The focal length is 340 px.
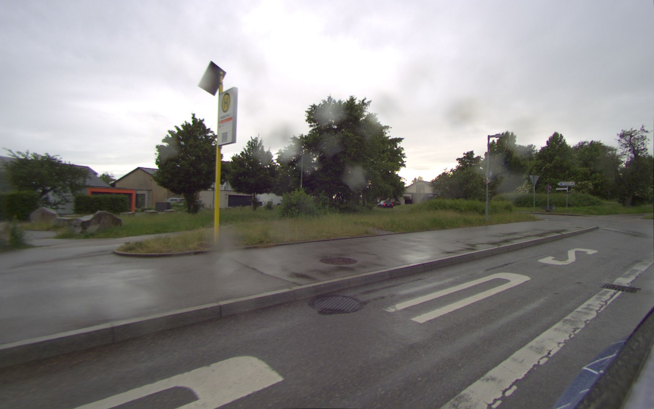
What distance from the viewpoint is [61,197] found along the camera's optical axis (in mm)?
33065

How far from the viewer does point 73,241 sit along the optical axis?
10.3 m

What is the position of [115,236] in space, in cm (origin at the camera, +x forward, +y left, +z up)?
(1150, 705, -118)

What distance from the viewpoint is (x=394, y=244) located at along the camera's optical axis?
9.14m

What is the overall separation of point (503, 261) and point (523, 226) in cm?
986

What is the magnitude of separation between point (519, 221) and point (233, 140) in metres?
17.3

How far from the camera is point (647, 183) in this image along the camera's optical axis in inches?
1504

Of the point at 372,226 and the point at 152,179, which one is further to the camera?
the point at 152,179

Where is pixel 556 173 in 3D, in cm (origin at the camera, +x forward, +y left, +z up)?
(4272, -2957, 333)

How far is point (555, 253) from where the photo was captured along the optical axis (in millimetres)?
9409

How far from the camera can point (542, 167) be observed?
142ft

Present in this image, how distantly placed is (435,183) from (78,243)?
22365 mm

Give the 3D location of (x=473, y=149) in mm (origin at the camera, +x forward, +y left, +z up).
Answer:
(62615, -27868, 9069)

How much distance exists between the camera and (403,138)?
33028mm

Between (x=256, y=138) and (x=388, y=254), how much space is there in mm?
27696

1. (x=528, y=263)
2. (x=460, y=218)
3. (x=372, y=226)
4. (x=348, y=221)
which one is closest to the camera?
(x=528, y=263)

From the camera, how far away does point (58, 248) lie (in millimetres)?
8133

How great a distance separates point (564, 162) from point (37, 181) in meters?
54.9

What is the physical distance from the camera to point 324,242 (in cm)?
952

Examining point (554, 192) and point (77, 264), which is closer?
point (77, 264)

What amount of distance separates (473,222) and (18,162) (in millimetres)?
34429

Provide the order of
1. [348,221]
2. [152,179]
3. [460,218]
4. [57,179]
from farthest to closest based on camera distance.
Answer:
[57,179]
[152,179]
[460,218]
[348,221]

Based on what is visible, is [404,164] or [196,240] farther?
[404,164]
